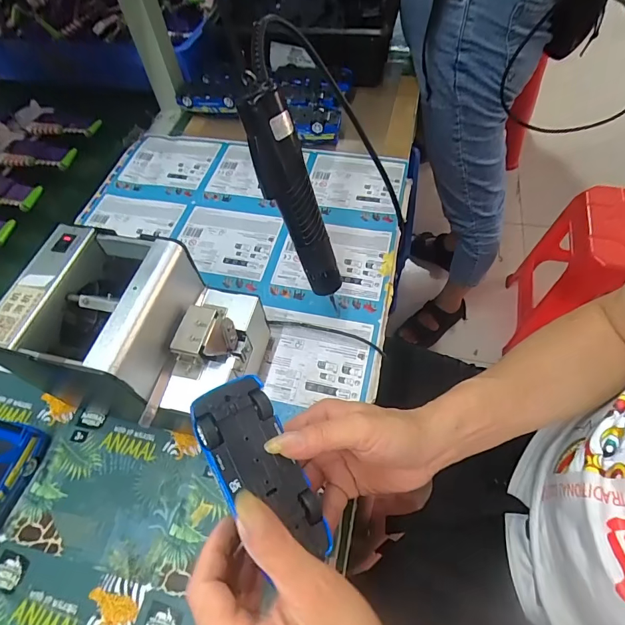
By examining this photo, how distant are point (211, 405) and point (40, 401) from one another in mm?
277

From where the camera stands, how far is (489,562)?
0.436 metres

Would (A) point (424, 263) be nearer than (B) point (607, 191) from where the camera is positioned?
No

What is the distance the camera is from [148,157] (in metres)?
0.654

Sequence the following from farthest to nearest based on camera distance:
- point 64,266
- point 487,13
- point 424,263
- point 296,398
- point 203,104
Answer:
point 424,263 → point 203,104 → point 487,13 → point 296,398 → point 64,266

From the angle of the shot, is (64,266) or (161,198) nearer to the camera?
(64,266)

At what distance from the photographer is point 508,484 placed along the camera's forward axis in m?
0.465

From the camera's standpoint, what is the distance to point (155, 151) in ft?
2.174

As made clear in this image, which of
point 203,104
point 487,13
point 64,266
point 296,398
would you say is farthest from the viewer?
point 203,104

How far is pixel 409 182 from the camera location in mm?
557

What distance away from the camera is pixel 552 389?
35.2cm

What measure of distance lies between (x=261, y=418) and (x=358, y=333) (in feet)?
0.648

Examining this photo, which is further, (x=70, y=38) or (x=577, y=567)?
(x=70, y=38)

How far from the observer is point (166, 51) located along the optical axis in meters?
0.670

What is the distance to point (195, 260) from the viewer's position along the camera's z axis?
515mm

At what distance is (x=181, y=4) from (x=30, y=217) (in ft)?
1.754

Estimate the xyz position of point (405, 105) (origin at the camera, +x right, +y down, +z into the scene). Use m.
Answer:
(0.157, -0.352, 0.672)

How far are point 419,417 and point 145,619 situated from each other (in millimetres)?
270

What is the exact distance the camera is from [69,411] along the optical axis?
0.415 m

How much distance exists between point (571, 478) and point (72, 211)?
30.48 inches

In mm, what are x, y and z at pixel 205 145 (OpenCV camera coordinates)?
(-178, -277, 658)

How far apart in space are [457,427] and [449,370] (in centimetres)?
35.7

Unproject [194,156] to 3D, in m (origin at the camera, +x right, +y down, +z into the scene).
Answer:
(-0.191, -0.253, 0.641)
